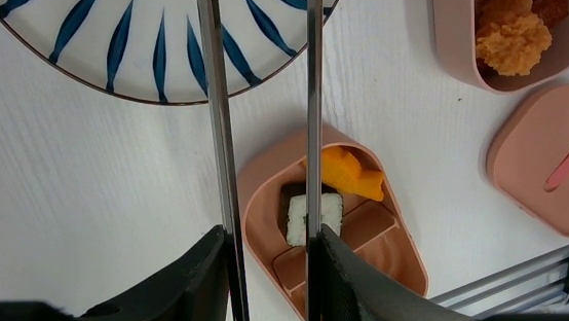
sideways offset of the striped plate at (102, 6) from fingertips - left 9 centimetres
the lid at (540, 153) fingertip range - 31 centimetres
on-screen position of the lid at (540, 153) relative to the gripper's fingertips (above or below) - above
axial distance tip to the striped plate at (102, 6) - 12 centimetres
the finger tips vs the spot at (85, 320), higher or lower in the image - higher
